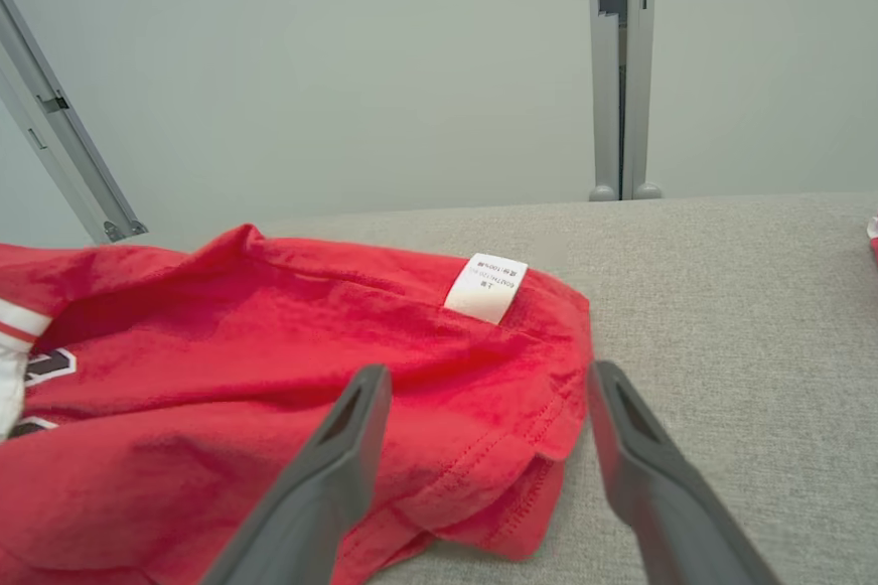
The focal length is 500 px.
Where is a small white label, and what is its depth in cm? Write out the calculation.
Pixel: (485, 287)
Endpoints: (459, 275), (513, 296)
Size in pixels = √((513 - 459)² + (296 - 275)²) = 58 px
Real size ≈ 2.6 cm
Depth = focal length · real size / size in pixels = 500 · 2.6 / 58 = 22.4 cm
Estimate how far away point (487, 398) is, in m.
0.207
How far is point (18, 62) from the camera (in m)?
0.820
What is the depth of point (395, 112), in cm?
78.6
